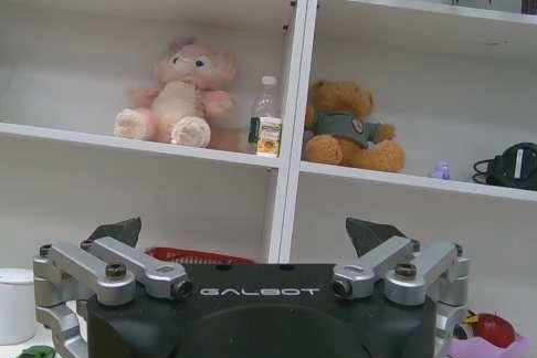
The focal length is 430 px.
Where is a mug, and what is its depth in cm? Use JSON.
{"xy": [7, 305], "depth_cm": 65.5}
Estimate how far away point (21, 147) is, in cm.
106.9
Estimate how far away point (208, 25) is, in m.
1.093
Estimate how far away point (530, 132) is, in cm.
104.9
